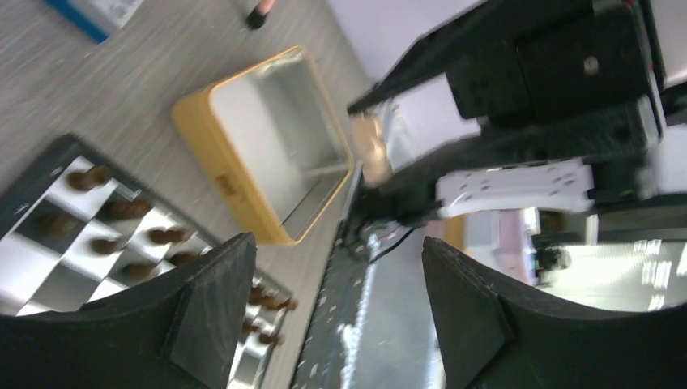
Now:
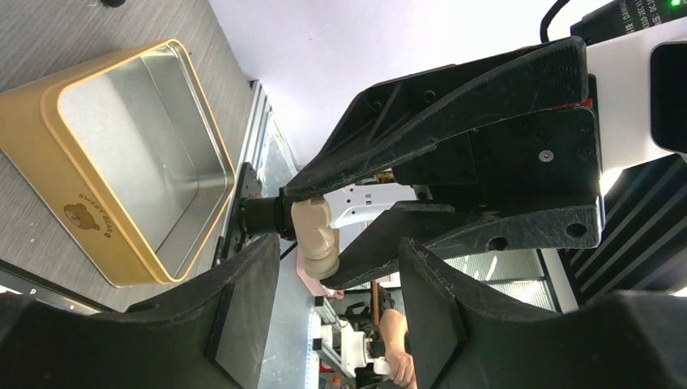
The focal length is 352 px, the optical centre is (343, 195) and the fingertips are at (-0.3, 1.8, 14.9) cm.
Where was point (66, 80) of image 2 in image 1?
[217, 82]
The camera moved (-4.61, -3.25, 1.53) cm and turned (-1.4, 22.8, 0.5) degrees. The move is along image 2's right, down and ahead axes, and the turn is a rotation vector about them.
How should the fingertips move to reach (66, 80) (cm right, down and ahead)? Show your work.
Match in image 1: (217, 82)
Lens distortion: small
Corrected for the turn = (217, 82) rotated by (1.4, -22.8, -0.5) degrees = (16, 41)
Parallax in x = 16 − 66 = -50 px
Pixels from centre = 16 − 343 = -327 px
Depth = (focal length × move right − pixels from centre × move ahead) / parallax = (352 × (-4.61) − (-327) × 1.53) / (-50) = (-1622.72 − (-500.31)) / (-50) = -1122.41 / (-50) = 22.4 cm
Right of the camera ≈ -17.9 cm
Down from the camera ≈ -7.4 cm
From the fingertips = (right, down, depth) − fingertips = (-17.9, -7.4, 22.4) − (-0.3, 1.8, 14.9) = (-17.6, -9.2, 7.5) cm
Between the fingers? no
